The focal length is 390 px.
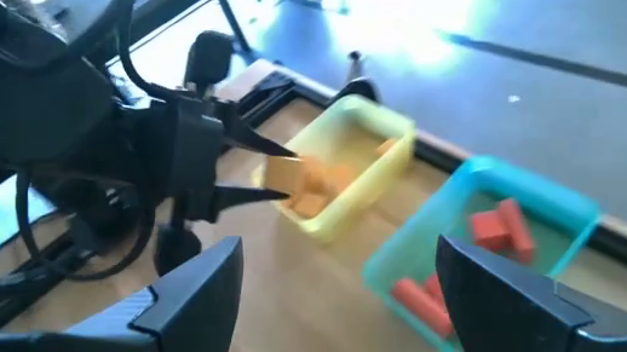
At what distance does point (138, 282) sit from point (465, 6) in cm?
245.8

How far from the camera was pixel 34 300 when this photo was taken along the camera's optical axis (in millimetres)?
568

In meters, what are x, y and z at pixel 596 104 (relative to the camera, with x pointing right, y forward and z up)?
(1.133, 1.590, 0.286)

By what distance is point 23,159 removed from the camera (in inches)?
9.39

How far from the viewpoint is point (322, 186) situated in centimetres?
51.1

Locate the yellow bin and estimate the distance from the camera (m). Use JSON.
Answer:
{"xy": [354, 163], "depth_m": 0.555}

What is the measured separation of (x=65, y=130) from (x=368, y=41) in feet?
7.828

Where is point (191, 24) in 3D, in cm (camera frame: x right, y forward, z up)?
(-94.4, 304.6, 117.2)

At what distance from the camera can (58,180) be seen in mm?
504

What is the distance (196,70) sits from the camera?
0.282 meters

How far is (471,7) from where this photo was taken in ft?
7.724

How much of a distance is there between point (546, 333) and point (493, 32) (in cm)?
238.8

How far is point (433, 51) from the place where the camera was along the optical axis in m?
2.162

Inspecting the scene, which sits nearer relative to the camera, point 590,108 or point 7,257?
point 7,257

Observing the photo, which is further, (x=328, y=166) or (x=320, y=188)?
(x=328, y=166)

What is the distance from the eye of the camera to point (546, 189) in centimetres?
37.7

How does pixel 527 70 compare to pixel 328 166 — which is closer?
pixel 328 166

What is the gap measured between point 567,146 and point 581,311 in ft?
5.571
